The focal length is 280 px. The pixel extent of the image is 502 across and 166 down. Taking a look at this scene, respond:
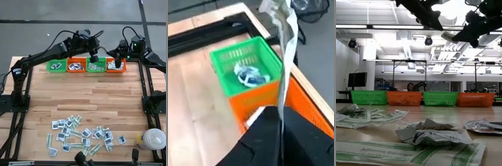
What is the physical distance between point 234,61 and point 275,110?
0.486 metres

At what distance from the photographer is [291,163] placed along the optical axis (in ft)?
0.274

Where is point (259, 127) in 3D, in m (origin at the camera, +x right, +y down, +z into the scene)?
(0.003, 0.013, 0.085)

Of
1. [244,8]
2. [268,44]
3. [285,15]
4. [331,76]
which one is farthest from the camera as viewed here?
[331,76]

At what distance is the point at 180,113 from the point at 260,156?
481 millimetres

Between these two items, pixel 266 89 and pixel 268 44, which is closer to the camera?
pixel 266 89

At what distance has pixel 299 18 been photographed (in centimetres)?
224.5

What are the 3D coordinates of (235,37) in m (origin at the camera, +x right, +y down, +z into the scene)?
(-0.038, -0.115, 0.697)

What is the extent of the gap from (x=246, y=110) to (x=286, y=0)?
373 millimetres

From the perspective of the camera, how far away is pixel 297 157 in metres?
0.076

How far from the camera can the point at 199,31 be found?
730 millimetres

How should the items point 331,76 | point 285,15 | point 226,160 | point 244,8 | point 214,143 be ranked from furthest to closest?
point 331,76 > point 244,8 > point 214,143 > point 285,15 > point 226,160

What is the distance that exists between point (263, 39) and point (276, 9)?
508mm

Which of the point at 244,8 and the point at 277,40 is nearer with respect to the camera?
the point at 277,40

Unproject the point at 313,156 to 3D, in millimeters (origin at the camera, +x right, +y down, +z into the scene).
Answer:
(15, 18, 67)

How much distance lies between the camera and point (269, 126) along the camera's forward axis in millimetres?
86

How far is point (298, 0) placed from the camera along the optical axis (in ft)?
6.690

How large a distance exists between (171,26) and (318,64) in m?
1.296

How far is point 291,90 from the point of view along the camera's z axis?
46.8 cm

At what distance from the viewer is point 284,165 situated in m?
0.091

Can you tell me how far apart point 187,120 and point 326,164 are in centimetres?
47.1

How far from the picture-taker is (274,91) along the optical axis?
473mm

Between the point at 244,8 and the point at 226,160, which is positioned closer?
the point at 226,160
